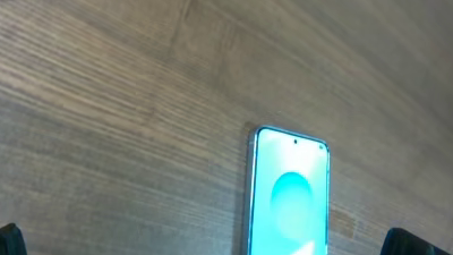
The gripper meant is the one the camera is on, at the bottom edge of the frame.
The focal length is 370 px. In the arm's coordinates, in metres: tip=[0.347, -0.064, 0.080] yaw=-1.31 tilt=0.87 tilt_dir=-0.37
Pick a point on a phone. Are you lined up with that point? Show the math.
Phone: pixel (288, 194)
Spot straight below the gripper: (91, 222)
Gap right in the picture ≈ 0.124 m
Gap up in the picture ≈ 0.014 m
Picture right, in the arm's axes = (cos(yaw), sin(yaw)) = (cos(-1.31), sin(-1.31)) = (0.258, -0.966)
Picture up, in the arm's axes = (-sin(yaw), cos(yaw)) = (0.966, 0.258)
Move = gap right × picture right + gap up × picture up = 0.124 × (0.258, -0.966) + 0.014 × (0.966, 0.258) = (0.046, -0.116) m
New position = tip + move = (0.347, -0.064) + (0.046, -0.116) = (0.393, -0.180) m
Length of the move = √(0.046² + (-0.116)²) = 0.125 m
Lined up (within 0.02 m)? 0.125 ≥ 0.02, so no
